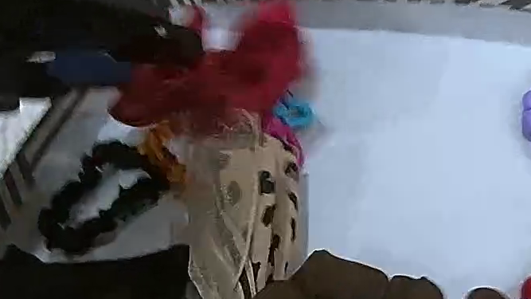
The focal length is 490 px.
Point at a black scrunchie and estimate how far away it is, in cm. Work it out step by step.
Location: (75, 240)
Endpoints: (52, 248), (145, 155)
Apparent size = sqrt((145 - 52)**2 + (248 - 155)**2) = 132 px
Actual size ~ 6.2 cm
Depth = focal length * actual size / apparent size = 490 * 6.2 / 132 = 23.0 cm
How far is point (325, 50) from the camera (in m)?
0.223
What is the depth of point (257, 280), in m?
0.146
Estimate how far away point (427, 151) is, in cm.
17.1
